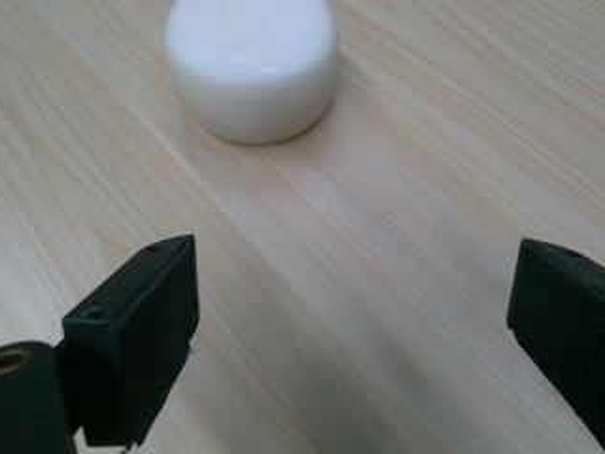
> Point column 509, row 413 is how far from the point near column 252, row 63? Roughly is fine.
About 14 centimeters
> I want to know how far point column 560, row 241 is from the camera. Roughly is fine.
About 15 centimeters
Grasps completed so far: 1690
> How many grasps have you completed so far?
1690 grasps.
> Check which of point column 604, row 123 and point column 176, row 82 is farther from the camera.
Point column 604, row 123
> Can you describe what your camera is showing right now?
I see a smooth, rounded white object on a light wood-grain surface, with my black gripper fingers at the left and right edges.
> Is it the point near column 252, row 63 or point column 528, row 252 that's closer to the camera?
Point column 528, row 252
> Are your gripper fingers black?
Yes, they're black.
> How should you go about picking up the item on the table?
Centre the open fingers around its rounded sides and close them gently so it doesn't slip.
